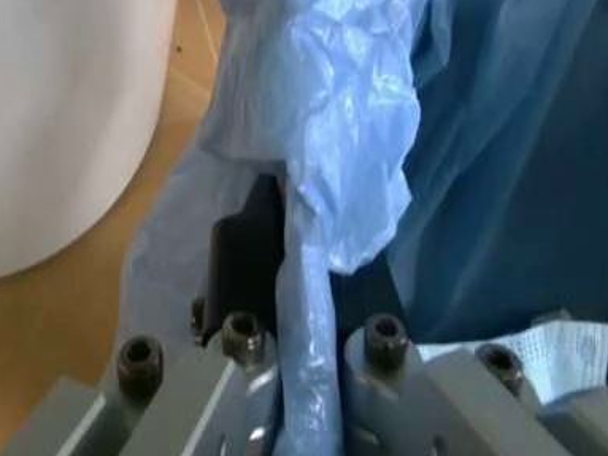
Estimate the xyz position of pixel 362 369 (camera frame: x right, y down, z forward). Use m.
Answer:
(0.010, 0.019, 0.095)

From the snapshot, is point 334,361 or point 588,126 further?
point 588,126

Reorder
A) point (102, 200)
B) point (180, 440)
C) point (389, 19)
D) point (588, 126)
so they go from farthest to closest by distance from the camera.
point (102, 200) → point (588, 126) → point (389, 19) → point (180, 440)

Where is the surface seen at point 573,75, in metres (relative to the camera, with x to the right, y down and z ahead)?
(0.098, -0.042, 0.200)

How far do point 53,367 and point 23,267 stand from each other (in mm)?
63

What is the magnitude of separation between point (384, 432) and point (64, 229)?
0.34 meters

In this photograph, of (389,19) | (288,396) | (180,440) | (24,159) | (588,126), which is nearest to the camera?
(180,440)

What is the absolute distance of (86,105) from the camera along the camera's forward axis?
0.29 meters

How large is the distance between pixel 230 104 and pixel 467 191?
0.443 feet

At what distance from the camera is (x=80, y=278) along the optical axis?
1.346 ft

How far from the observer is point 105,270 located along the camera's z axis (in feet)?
1.38

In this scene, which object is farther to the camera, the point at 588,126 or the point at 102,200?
the point at 102,200

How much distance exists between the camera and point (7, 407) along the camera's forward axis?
0.37m

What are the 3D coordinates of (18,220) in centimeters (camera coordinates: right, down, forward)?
(-19.3, -0.4, 32.7)

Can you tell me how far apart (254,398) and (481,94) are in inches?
5.37

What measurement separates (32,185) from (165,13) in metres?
0.12

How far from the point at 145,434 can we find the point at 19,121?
234 millimetres

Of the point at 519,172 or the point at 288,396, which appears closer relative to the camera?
the point at 288,396

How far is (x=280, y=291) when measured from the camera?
10.3 centimetres

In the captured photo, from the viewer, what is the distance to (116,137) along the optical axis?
345mm

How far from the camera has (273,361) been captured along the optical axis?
0.10 metres

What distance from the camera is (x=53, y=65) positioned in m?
0.24

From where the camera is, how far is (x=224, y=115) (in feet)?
0.41
